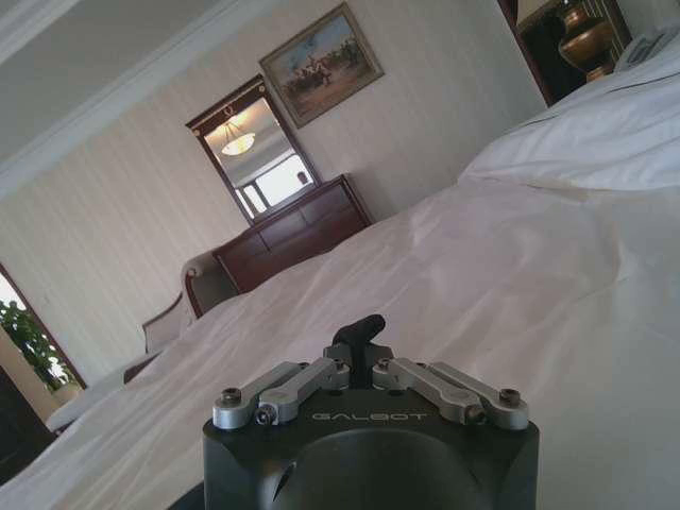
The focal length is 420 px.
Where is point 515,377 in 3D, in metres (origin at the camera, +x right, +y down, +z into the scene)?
(0.119, 0.078, 0.273)

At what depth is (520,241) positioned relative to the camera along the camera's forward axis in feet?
1.648

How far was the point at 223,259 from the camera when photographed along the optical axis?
3.142m

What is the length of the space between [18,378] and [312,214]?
145.64 inches

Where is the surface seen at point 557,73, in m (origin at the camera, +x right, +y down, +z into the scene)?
(1.581, -1.316, 2.929)

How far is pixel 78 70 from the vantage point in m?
2.939

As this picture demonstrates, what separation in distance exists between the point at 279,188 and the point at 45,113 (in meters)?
1.877

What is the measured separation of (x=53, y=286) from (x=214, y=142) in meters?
2.089

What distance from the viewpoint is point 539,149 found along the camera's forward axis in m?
0.810

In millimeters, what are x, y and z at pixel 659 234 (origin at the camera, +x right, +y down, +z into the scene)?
(273, -21, 347)

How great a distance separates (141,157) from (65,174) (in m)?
0.742

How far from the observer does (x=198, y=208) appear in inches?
139.91

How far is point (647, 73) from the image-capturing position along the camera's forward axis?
0.569 meters

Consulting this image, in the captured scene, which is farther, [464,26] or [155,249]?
[155,249]

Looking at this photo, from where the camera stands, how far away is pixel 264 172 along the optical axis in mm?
3429

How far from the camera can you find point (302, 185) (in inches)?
134.56

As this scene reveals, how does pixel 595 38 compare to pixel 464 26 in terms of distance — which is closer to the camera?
pixel 595 38

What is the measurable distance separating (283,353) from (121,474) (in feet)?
0.792

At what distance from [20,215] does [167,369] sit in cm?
372.0

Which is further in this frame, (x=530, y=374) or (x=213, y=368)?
(x=213, y=368)

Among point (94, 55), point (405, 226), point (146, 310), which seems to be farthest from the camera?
point (146, 310)

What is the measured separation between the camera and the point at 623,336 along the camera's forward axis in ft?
0.782

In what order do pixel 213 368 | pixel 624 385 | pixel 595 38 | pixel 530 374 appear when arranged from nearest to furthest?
pixel 624 385 → pixel 530 374 → pixel 213 368 → pixel 595 38
